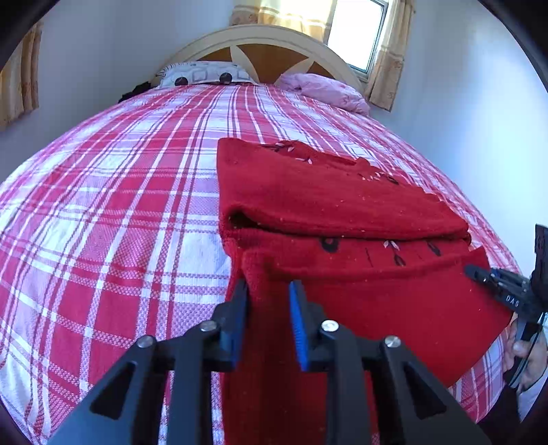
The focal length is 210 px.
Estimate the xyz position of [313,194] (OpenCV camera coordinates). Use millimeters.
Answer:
(47, -40, 210)

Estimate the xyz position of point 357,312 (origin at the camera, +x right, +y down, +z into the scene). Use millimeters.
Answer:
(65, 57, 135)

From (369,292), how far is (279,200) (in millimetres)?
113

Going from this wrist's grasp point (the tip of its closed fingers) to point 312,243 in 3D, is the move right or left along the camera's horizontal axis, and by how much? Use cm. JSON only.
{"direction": "right", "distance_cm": 3.8}

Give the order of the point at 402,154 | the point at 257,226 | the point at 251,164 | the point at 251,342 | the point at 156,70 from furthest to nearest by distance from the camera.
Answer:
the point at 156,70
the point at 402,154
the point at 251,164
the point at 257,226
the point at 251,342

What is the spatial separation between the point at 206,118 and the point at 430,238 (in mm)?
466

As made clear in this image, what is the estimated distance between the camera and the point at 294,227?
175 millimetres

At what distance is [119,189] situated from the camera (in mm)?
194

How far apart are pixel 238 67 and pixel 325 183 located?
4.065 feet

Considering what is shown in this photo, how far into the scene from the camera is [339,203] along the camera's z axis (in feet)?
0.690

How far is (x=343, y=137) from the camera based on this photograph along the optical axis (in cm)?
50.0

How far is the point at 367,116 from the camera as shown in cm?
118.3

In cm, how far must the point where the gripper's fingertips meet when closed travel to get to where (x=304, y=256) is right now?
4.5

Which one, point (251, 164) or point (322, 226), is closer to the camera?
point (322, 226)

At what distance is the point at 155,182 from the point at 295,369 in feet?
0.754

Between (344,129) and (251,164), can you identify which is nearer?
(251,164)

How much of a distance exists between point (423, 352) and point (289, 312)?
0.120 m

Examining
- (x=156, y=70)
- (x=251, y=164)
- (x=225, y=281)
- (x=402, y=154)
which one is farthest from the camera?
(x=156, y=70)

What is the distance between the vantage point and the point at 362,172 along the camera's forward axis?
323mm

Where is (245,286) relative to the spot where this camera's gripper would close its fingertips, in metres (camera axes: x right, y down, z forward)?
(-0.012, -0.007, -0.025)

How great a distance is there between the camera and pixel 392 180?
13.42 inches

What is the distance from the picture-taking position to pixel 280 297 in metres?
0.131

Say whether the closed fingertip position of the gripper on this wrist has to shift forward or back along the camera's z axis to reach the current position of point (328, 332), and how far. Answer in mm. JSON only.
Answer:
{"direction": "back", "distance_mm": 59}

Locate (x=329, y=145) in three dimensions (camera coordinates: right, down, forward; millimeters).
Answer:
(131, -189, 408)

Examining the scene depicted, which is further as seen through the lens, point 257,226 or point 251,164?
point 251,164

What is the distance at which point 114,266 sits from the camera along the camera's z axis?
126mm

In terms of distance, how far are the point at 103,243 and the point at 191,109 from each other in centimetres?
48.6
